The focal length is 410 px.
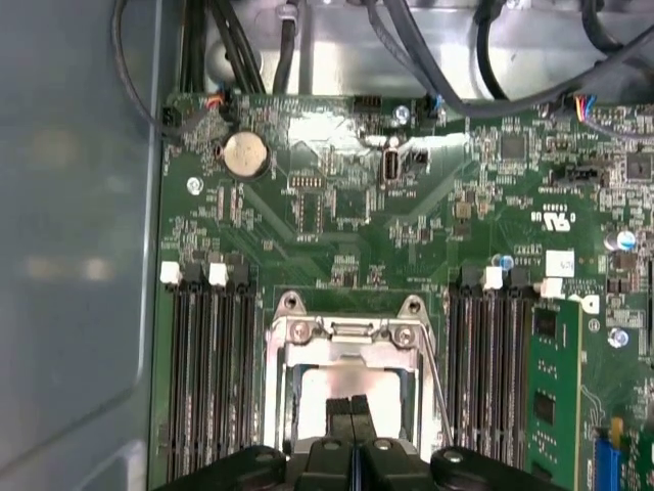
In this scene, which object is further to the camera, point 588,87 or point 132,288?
point 588,87

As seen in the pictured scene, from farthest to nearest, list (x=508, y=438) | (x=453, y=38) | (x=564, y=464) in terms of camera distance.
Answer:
1. (x=453, y=38)
2. (x=508, y=438)
3. (x=564, y=464)

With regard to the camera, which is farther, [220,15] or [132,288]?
[220,15]

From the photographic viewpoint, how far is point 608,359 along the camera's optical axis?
0.598 feet

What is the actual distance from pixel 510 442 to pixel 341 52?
0.20m

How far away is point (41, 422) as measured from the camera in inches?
4.67

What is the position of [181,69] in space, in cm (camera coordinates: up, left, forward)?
(9.1, 7.3, 20.4)

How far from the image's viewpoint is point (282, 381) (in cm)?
17.8

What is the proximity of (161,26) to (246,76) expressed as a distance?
0.04m

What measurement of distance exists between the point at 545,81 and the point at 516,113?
0.107 feet

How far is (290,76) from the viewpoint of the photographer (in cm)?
20.5

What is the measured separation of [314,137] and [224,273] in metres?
0.07

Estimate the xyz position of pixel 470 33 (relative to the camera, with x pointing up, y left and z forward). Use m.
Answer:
(0.109, -0.073, 0.202)

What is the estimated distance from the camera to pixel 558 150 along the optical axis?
0.19m

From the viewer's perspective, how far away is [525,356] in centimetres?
17.7

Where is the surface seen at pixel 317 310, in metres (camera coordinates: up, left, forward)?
(-0.028, 0.003, 0.186)

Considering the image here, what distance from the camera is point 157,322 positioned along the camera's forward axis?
185 millimetres

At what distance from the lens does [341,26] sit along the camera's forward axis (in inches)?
8.06

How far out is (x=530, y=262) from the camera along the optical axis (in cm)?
18.5

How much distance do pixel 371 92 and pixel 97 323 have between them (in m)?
0.16

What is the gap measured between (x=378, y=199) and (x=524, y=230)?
6.9 centimetres

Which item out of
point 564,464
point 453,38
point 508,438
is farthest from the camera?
point 453,38

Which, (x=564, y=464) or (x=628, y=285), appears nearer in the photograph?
(x=564, y=464)
